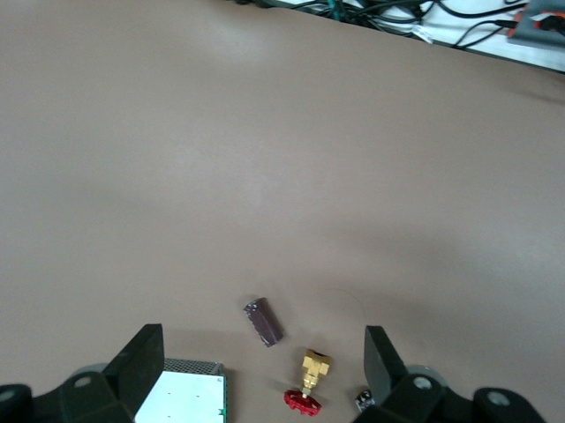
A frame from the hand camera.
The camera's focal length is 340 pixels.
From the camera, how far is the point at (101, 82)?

51.4 cm

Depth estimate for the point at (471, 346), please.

45.1 cm

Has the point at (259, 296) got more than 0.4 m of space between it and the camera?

yes

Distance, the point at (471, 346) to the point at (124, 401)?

46.5 cm

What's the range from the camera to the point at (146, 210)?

50.9 cm

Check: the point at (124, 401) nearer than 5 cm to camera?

no

